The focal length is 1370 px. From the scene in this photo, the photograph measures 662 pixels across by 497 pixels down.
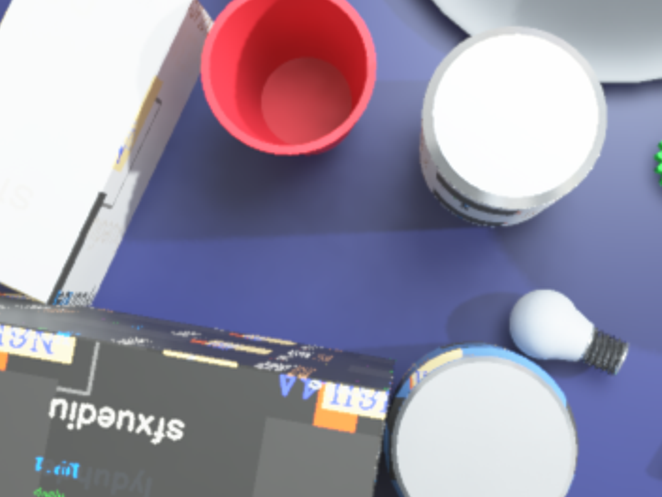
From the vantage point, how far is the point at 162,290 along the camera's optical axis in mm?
615

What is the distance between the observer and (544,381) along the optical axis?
0.50 metres

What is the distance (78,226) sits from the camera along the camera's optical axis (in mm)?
542

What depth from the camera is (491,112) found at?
488mm

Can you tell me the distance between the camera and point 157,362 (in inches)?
15.67

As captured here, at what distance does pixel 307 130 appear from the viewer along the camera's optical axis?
24.02 inches

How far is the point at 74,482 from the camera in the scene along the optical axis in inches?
15.67

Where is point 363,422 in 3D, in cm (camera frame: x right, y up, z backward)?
(0.9, -4.9, -39.4)

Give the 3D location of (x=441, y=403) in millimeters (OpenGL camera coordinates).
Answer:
(40, -56, -503)

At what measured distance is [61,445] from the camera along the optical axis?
39.9 cm

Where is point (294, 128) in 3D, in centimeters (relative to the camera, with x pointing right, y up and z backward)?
(-1.6, 5.3, -61.0)

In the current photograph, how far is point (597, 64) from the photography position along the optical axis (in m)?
0.59
